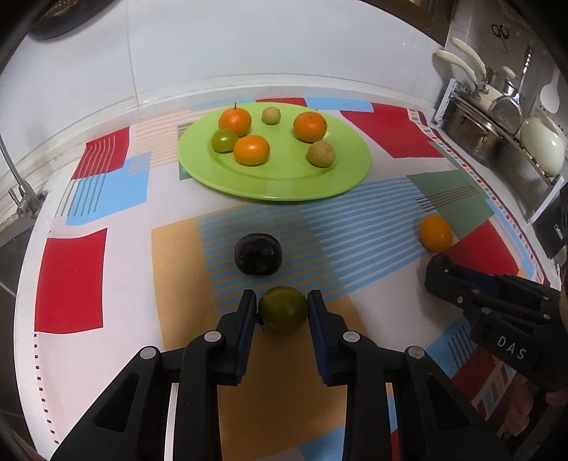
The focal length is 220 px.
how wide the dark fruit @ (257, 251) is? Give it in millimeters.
30 millimeters

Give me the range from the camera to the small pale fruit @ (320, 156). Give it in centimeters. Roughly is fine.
20 centimeters

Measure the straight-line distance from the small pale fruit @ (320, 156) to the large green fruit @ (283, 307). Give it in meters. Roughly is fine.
0.16 meters

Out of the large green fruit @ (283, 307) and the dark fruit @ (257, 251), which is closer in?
the large green fruit

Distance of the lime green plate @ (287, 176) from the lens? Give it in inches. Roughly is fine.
8 inches

